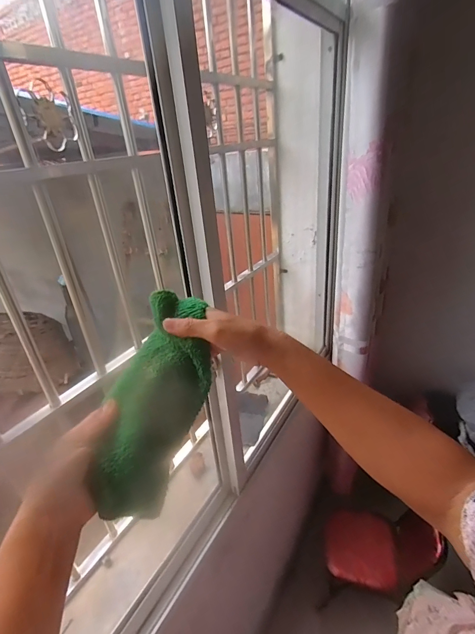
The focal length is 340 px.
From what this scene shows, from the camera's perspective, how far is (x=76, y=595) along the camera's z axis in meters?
0.817

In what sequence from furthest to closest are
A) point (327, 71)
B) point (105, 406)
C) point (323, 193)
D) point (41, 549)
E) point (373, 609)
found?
point (373, 609) > point (323, 193) > point (327, 71) > point (105, 406) > point (41, 549)

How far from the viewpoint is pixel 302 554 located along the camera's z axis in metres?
1.755

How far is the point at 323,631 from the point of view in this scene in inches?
65.52

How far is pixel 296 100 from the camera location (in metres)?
1.143

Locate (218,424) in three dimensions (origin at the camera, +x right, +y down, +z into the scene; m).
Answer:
(-0.052, 0.287, 0.908)

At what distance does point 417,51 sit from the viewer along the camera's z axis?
3.125ft

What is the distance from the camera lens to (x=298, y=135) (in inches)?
47.07

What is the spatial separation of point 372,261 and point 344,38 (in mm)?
691

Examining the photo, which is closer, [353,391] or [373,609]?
[353,391]

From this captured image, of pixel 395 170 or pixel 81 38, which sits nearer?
pixel 81 38

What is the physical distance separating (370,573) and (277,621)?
0.592 m

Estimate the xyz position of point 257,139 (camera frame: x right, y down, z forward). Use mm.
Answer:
(73, -645, 1237)

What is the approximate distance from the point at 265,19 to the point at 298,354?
4.404 ft

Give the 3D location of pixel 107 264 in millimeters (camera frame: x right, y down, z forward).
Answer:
(-297, -121, 778)

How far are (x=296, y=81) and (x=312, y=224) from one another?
496 mm

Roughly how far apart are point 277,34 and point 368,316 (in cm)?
104.4

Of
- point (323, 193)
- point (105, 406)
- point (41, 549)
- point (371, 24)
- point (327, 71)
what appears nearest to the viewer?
point (41, 549)

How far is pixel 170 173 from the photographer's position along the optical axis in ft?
1.931

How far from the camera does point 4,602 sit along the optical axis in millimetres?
233

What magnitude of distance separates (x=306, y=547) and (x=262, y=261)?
148.5 centimetres

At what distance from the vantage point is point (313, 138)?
47.55 inches

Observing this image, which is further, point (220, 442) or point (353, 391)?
point (220, 442)
